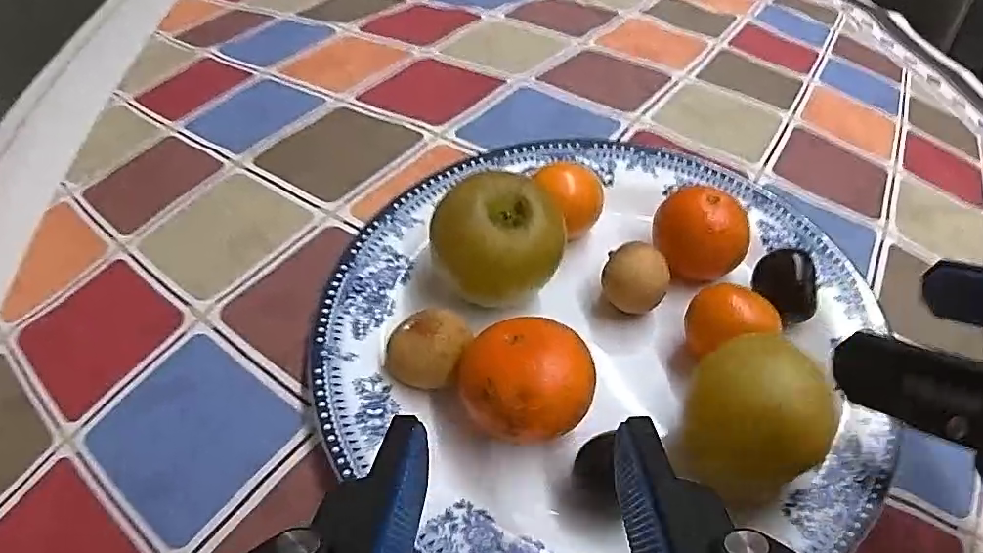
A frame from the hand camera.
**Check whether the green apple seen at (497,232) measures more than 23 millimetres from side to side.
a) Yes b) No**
a)

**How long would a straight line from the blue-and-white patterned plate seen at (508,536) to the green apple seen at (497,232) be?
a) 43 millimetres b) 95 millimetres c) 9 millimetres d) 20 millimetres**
b)

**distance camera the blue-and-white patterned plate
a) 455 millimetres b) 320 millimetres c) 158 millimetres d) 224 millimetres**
c)

